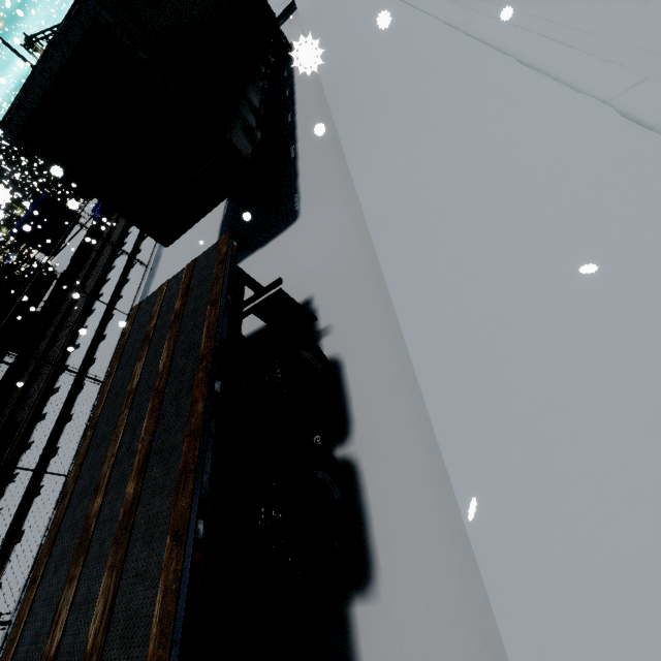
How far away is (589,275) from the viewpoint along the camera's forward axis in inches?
96.5

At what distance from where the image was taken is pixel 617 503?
5.89 ft

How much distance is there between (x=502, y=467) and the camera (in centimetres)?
219

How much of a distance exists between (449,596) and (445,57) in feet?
23.2

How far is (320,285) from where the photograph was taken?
202 inches

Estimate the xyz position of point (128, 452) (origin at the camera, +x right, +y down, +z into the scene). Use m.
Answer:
(-1.76, 1.07, 2.89)

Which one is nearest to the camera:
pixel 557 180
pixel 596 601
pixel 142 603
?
pixel 596 601

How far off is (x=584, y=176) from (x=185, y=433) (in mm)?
3955

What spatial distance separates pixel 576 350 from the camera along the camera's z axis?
226 cm

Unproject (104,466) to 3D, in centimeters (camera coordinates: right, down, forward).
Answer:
(-204, 123, 299)

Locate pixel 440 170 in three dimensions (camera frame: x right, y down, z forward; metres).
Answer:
(1.34, -1.94, 4.03)

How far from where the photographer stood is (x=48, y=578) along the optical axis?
2.66m

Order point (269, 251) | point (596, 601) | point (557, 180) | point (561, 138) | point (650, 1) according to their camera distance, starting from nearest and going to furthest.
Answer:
1. point (596, 601)
2. point (557, 180)
3. point (561, 138)
4. point (650, 1)
5. point (269, 251)

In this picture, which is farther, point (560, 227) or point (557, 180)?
point (557, 180)

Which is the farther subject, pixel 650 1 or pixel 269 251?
pixel 269 251

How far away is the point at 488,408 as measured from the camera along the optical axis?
241 centimetres

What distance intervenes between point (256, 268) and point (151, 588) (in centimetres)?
553

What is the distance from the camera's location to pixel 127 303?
30.9 ft

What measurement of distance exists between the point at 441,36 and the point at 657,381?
21.9 ft

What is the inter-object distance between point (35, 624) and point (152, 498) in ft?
4.40

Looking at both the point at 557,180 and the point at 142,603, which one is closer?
the point at 142,603

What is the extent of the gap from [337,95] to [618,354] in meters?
7.84

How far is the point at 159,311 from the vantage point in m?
4.12
